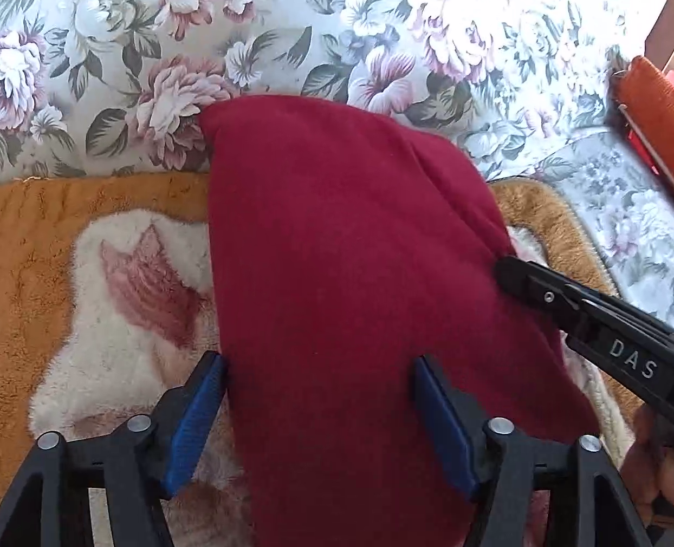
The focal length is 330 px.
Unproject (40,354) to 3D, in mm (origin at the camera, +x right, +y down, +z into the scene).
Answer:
(-148, 40, 115)

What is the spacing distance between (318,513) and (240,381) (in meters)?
0.056

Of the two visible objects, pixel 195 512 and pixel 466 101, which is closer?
pixel 195 512

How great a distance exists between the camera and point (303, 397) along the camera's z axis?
0.354ft

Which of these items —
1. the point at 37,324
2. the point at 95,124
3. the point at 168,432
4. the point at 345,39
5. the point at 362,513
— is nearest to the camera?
the point at 168,432

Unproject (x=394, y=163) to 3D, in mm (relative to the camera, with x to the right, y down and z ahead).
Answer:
(32, -60, 175)

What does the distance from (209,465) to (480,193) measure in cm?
21.1

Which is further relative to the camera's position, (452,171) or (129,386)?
(452,171)

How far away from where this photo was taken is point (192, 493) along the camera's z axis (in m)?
0.107

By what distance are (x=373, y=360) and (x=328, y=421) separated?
0.027m

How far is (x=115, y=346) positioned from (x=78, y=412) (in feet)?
0.130

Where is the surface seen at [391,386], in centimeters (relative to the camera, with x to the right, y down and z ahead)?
(2.0, 4.0, 11.3)

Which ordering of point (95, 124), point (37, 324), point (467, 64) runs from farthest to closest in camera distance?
point (467, 64) → point (95, 124) → point (37, 324)

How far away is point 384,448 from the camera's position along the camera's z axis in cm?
10.3

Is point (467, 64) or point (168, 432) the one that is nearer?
point (168, 432)

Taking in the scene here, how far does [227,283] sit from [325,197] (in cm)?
5.6

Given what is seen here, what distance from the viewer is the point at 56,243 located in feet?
0.515

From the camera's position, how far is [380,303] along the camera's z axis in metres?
0.127

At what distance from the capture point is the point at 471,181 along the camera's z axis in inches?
7.85

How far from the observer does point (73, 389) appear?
113mm

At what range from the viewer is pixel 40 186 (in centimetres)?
17.3

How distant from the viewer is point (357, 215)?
0.477 feet

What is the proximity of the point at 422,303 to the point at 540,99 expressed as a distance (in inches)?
12.80
